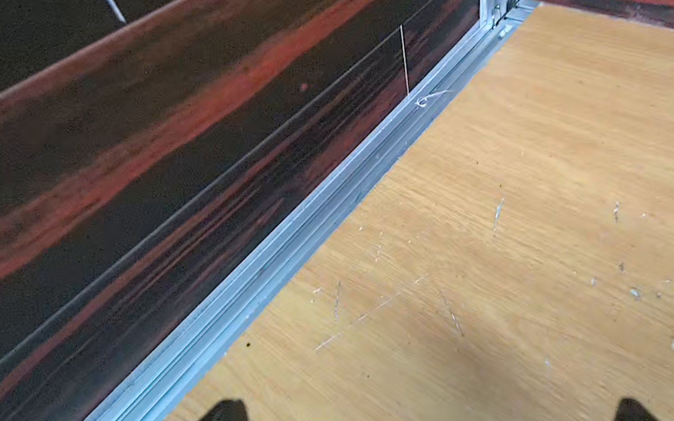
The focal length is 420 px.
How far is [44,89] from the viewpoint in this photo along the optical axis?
24.4cm

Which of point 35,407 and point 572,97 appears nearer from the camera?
point 35,407

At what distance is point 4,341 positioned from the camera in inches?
11.17

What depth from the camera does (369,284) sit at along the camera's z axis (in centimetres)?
29.2

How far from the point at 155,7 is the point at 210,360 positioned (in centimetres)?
21.0

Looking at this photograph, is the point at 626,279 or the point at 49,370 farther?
the point at 49,370

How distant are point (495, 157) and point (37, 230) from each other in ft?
0.99

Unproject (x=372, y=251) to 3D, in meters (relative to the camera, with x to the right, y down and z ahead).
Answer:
(0.029, 0.027, 0.307)

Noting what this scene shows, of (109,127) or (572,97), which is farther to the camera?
(572,97)

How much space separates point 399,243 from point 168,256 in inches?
6.60

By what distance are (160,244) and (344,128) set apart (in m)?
0.18

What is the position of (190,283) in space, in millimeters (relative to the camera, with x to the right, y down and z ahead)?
(-108, 51, 361)

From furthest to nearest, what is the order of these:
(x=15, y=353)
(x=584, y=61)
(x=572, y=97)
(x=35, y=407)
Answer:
(x=584, y=61)
(x=572, y=97)
(x=35, y=407)
(x=15, y=353)

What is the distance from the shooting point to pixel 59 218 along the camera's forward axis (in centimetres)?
27.6

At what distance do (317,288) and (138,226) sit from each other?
123mm

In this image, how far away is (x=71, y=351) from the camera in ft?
1.03

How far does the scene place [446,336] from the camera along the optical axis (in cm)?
25.5

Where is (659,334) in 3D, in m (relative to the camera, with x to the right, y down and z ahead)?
(0.189, 0.069, 0.218)

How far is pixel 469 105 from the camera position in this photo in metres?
0.38

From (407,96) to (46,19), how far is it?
1.076ft

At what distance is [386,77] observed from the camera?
434 millimetres

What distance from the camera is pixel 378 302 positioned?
28.2 cm

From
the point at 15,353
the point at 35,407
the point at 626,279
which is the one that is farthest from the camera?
the point at 35,407
